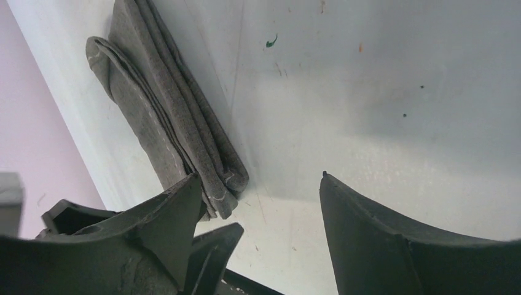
Would a move to the left bring the gripper in line with the cloth at 138,67? (yes/no)
Yes
I'd like the distance from the camera to the cloth at 138,67. Measure in inches.
12.2
